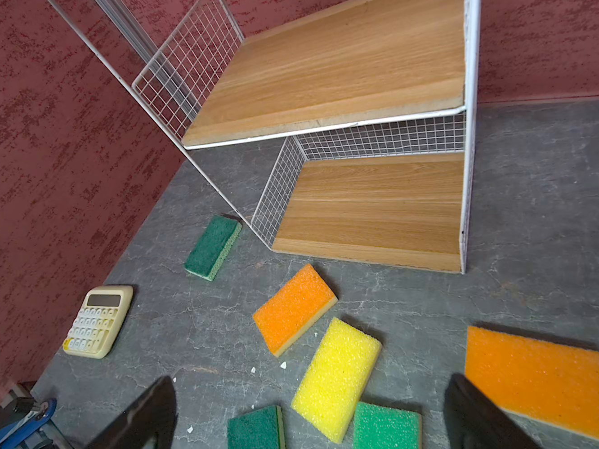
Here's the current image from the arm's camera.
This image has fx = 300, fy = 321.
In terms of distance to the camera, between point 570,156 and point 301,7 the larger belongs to point 301,7.
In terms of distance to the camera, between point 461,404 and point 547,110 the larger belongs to point 547,110.
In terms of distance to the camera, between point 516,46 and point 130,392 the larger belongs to point 130,392.
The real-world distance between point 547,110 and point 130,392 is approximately seventy-eight centimetres.
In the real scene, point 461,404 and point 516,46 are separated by fifty-three centimetres, point to point.
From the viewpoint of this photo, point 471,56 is eighteen centimetres away.
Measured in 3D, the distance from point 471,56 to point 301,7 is forty-five centimetres.
